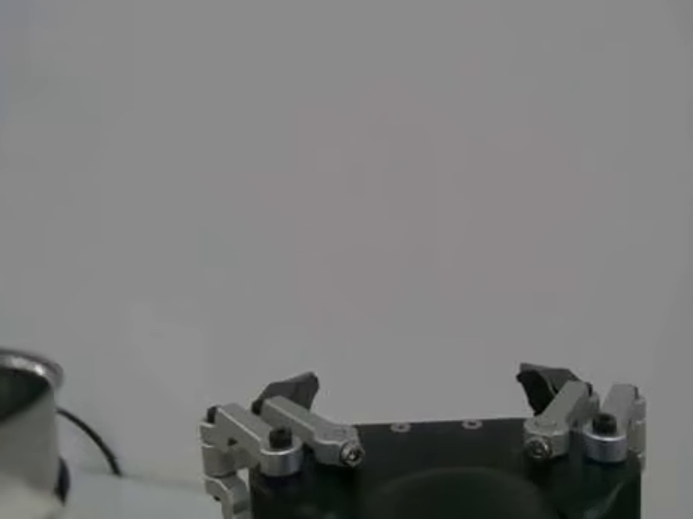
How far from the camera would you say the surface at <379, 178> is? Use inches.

19.8 in.

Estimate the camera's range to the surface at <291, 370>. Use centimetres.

55.2 cm.

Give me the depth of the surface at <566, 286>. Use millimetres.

459 mm.

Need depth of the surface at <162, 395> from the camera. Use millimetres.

596 mm.

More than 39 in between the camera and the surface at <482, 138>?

No.

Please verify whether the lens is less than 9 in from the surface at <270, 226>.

No.

